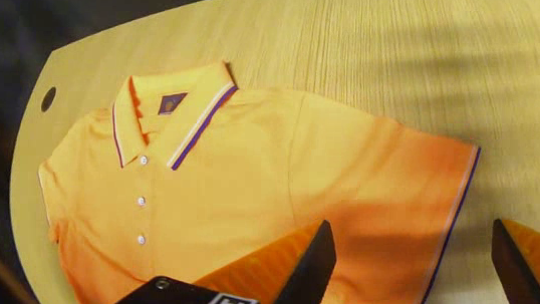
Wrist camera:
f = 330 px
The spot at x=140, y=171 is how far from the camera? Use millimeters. It's roughly 316 millimeters from the lens.
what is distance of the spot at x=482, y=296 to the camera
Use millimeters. Somewhere near 160 millimeters.
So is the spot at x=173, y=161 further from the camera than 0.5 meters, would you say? no
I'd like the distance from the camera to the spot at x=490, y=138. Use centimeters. It's roughly 19.1 centimeters from the lens.
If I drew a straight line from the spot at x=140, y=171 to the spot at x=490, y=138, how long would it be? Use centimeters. I get 32.0 centimeters.
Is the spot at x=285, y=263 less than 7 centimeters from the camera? no
